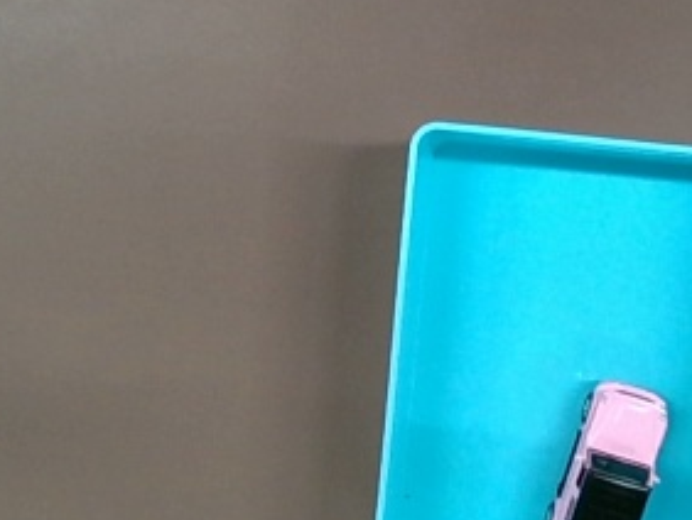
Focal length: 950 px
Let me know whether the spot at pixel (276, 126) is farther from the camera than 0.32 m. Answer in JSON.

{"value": true}

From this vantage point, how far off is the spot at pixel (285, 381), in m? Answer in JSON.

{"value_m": 0.648}

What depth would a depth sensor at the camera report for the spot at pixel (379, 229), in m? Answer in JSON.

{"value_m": 0.628}

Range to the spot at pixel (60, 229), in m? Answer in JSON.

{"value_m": 0.653}

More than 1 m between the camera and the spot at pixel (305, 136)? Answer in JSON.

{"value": false}

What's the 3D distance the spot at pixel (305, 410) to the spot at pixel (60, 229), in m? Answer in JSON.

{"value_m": 0.203}

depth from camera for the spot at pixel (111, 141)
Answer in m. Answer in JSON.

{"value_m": 0.642}

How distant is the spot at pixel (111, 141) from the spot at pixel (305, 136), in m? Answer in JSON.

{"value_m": 0.128}

